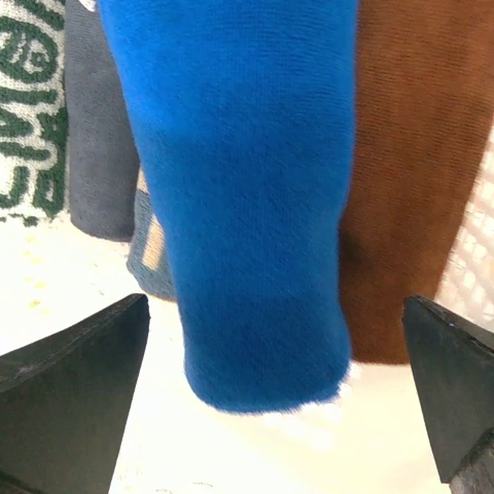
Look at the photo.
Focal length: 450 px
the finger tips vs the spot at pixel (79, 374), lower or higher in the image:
higher
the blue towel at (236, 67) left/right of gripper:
left
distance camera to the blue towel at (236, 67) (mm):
125
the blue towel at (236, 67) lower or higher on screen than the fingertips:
higher
